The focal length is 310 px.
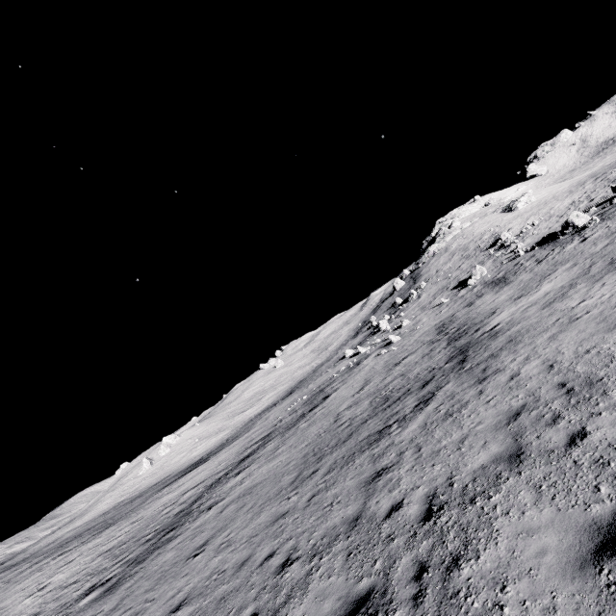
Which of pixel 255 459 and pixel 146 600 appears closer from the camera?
pixel 146 600

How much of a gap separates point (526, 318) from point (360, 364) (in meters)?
19.8

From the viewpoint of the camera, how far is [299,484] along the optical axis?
1225 centimetres

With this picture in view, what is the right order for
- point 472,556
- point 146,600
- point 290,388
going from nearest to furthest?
point 472,556 < point 146,600 < point 290,388

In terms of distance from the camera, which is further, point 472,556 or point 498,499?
point 498,499

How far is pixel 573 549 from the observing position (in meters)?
4.23

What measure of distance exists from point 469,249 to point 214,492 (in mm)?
58711

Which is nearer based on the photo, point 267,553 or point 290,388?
point 267,553

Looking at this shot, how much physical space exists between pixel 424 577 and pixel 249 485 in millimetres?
13034

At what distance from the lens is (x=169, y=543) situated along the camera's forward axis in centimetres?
1524

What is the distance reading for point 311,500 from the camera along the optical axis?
1033cm

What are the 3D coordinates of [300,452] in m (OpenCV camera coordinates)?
(-0.38, 7.61, 16.17)

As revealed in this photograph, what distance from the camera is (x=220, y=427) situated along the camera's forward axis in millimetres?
65562

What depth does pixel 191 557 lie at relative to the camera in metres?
12.0

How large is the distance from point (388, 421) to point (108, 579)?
53.7 ft

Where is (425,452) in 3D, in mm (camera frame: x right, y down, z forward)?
(3374, 4145, 8812)

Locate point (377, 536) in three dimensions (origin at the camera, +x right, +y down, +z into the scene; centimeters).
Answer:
(154, 505, 680)

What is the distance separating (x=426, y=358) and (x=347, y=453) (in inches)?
349

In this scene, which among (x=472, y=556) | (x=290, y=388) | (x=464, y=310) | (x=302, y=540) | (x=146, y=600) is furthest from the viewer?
(x=290, y=388)

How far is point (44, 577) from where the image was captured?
2422 centimetres

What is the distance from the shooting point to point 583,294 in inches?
509

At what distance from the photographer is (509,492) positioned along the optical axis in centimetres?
577

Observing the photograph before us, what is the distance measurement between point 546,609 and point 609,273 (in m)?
14.7
